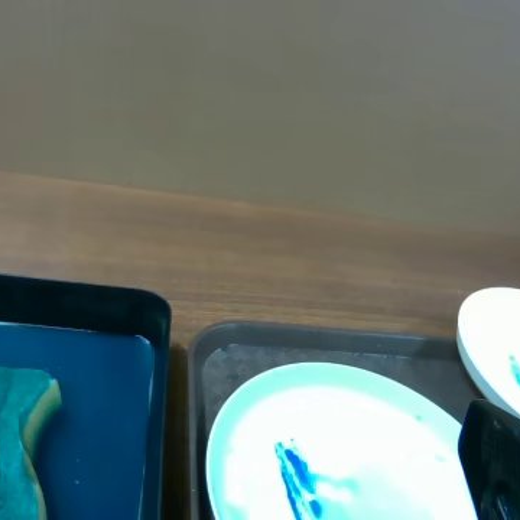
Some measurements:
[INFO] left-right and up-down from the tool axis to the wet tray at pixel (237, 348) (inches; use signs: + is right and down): 0.3, 6.0
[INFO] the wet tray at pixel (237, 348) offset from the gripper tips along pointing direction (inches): 9.1
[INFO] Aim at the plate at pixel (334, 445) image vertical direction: down
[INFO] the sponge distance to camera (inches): 10.2
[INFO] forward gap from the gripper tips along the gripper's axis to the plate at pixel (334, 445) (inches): 5.8
